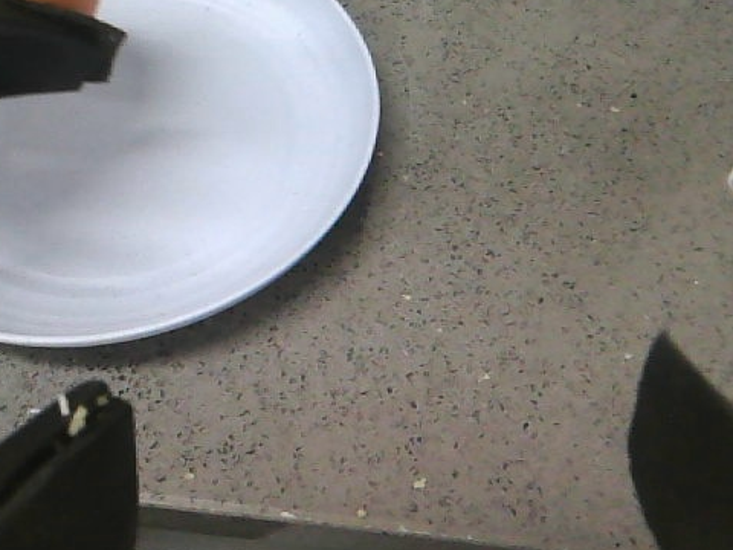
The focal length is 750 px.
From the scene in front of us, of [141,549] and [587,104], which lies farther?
[587,104]

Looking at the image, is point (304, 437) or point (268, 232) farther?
point (268, 232)

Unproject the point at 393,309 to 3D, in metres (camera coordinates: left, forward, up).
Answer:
(-0.011, 0.302, -0.014)

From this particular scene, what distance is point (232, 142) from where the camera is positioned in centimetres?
33.7

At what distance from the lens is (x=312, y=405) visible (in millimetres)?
280

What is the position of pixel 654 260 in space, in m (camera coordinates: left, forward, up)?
(-0.123, 0.323, 0.006)

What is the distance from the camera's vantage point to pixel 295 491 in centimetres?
26.5

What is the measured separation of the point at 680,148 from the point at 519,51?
0.303ft

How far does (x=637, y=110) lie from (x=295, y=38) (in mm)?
170

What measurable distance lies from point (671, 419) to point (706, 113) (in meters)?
0.31

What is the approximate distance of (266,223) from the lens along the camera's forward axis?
0.31 metres

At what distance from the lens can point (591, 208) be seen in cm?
33.4

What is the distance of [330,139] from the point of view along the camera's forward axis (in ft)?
1.06

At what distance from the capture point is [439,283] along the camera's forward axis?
310 millimetres

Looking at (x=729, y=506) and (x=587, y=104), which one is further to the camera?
(x=587, y=104)

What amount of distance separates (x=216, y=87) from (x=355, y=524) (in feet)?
0.68

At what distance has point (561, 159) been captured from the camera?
347 mm

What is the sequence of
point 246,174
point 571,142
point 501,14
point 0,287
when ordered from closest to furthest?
point 0,287 → point 246,174 → point 571,142 → point 501,14

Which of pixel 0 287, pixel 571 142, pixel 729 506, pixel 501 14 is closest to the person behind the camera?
pixel 729 506

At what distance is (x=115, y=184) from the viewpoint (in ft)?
1.06

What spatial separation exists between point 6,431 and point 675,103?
32.8 cm

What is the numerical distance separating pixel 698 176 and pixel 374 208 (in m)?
0.15

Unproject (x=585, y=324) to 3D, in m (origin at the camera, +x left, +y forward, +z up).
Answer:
(-0.088, 0.305, -0.020)
